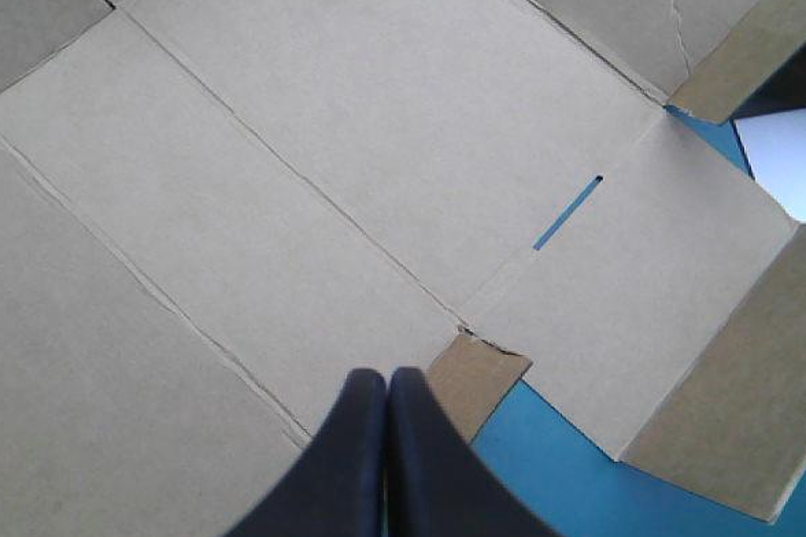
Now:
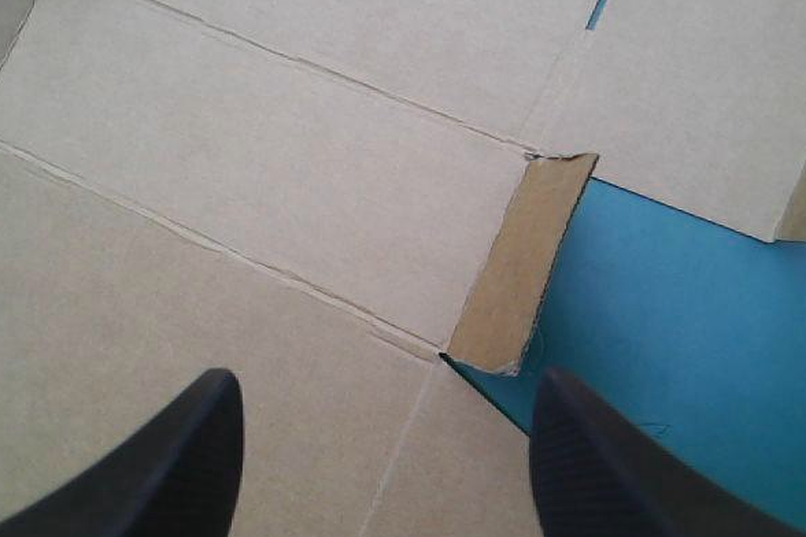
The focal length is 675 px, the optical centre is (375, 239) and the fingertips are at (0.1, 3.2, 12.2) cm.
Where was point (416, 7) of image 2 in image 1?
[412, 177]
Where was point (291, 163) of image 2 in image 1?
[266, 259]
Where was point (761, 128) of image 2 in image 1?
[633, 371]
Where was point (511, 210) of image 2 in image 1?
[436, 367]
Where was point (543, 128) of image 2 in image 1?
[479, 310]
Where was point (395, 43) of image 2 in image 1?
[387, 198]
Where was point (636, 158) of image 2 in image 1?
[540, 360]
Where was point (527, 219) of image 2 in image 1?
[453, 384]
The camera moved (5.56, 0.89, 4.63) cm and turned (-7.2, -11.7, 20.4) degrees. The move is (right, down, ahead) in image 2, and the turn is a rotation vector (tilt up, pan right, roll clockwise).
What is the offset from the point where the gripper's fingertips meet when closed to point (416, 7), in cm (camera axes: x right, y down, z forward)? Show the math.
Match in image 1: (412, 177)
Lens distortion: small
Without the rotation = (412, 177) rotated by (7.2, 11.7, -20.4) degrees = (512, 54)
Disparity in x = 512 − 416 = 96 px
Pixels from centre = 512 − 375 = 137 px
Depth = (focal length × move right − pixels from centre × move ahead) / disparity = (675 × 5.56 − 137 × 4.63) / 96 = (3753 − 634.31) / 96 = 3118.69 / 96 = 32.5 cm
Right of the camera = (x − centre x) × depth / focal length = (416 − 375) × 32.5 / 675 = 2.0 cm
Down from the camera = (y − centre y) × depth / focal length = (7 − 239) × 32.5 / 675 = -11.2 cm
From the fingertips = (right, down, depth) − fingertips = (2.0, -11.2, 32.5) − (0.1, 3.2, 12.2) = (1.9, -14.4, 20.3) cm
Between the fingers? no
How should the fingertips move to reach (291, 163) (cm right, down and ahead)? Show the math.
Match in image 1: (266, 259)
Lens distortion: small
Without the rotation = (266, 259) rotated by (7.2, 11.7, -20.4) degrees = (401, 188)
Disparity in x = 401 − 291 = 110 px
Pixels from centre = 401 − 375 = 26 px
Depth = (focal length × move right − pixels from centre × move ahead) / disparity = (675 × 5.56 − 26 × 4.63) / 110 = (3753 − 120.38) / 110 = 3632.62 / 110 = 33.0 cm
Right of the camera = (x − centre x) × depth / focal length = (291 − 375) × 33.0 / 675 = -4.1 cm
Down from the camera = (y − centre y) × depth / focal length = (163 − 239) × 33.0 / 675 = -3.7 cm
From the fingertips = (right, down, depth) − fingertips = (-4.1, -3.7, 33.0) − (0.1, 3.2, 12.2) = (-4.2, -6.9, 20.8) cm
Between the fingers? no
